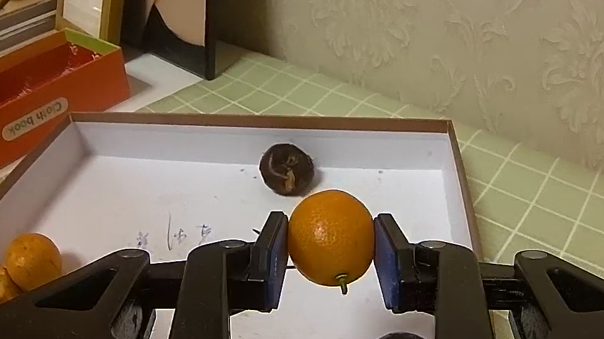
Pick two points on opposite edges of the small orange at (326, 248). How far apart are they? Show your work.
Real size ≈ 2.9 cm
Endpoints: (314, 282), (348, 194)
Size in the image = sqrt((348 - 314)^2 + (282 - 194)^2) = 94 px
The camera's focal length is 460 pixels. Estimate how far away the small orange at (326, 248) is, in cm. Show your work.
Distance = focal length * real size / size in the image = 460 * 2.9 / 94 = 14.2 cm
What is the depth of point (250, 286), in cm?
9.6
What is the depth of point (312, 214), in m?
0.135
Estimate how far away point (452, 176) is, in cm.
30.6
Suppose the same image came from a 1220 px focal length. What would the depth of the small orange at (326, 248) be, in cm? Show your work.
Distance = focal length * real size / size in the image = 1220 * 2.9 / 94 = 37.6 cm
